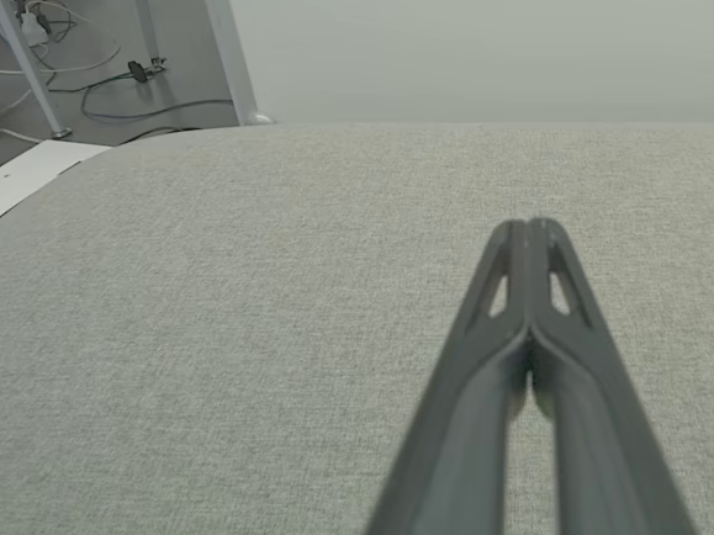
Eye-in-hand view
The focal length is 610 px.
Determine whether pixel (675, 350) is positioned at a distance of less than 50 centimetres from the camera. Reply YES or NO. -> YES.
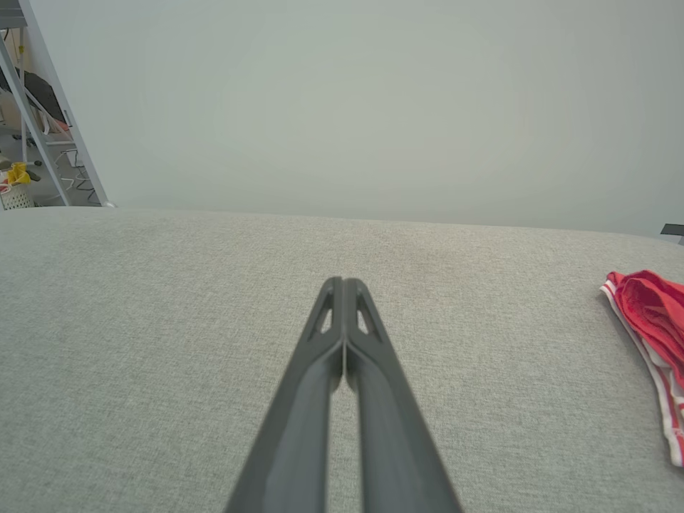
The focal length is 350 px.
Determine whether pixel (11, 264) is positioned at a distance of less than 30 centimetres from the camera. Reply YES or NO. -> NO.
